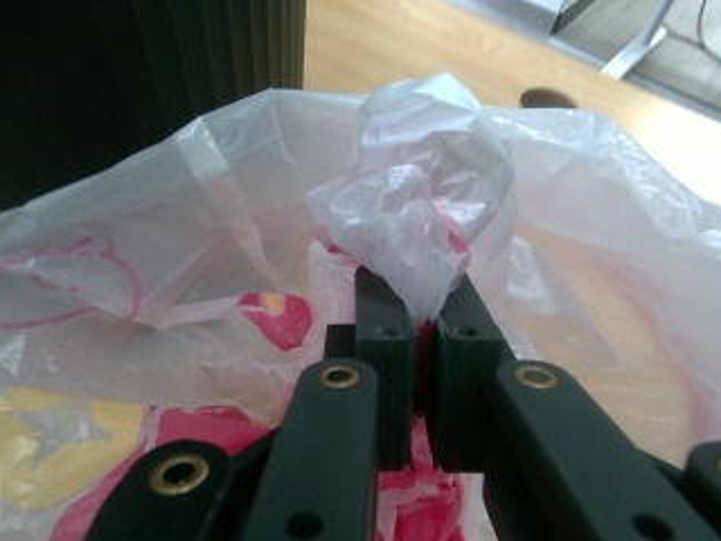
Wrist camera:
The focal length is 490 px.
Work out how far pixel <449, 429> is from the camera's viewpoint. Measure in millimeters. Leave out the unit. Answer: 80
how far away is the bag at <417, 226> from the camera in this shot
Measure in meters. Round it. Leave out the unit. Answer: 0.10
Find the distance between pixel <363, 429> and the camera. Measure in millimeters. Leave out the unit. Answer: 62
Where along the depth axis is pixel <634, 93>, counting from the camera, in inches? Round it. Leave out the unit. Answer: 17
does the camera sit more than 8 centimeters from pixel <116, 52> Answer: Yes.
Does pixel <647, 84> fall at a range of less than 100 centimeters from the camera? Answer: No.
